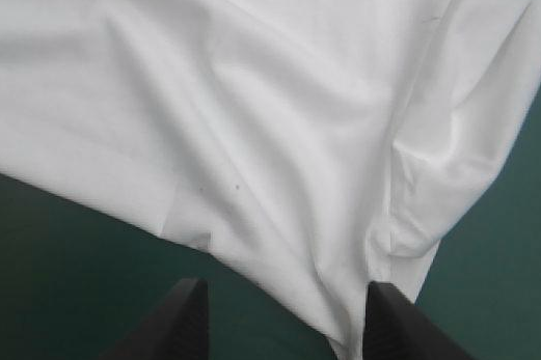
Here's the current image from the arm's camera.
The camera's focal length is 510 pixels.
What's the distance between the gripper's fingertips and the T-shirt seen at 261,112? In meters, please. The gap between the jaw tips and the T-shirt seen at 261,112 is about 0.185 m.
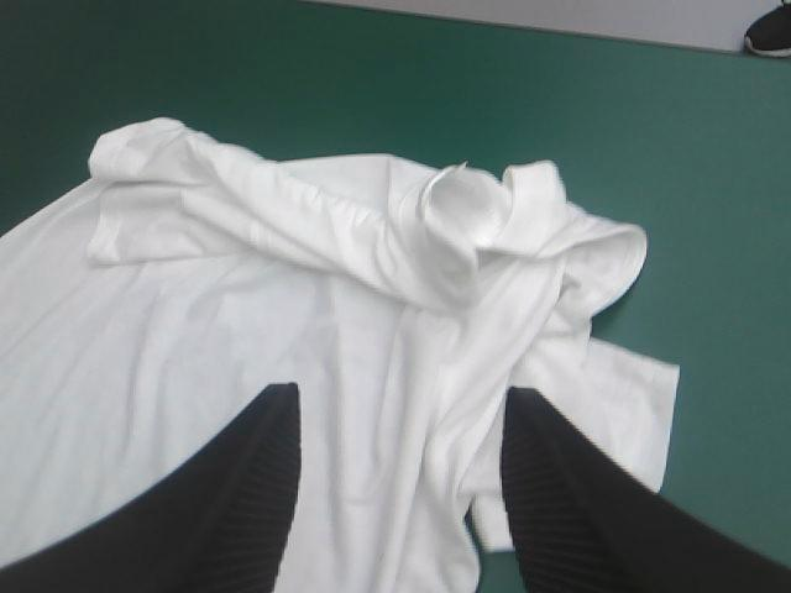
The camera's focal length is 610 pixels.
What's the distance between the gripper's fingertips and the crumpled shirt seen at 370,284? In meters, please. The gap between the jaw tips and the crumpled shirt seen at 370,284 is about 0.315 m.
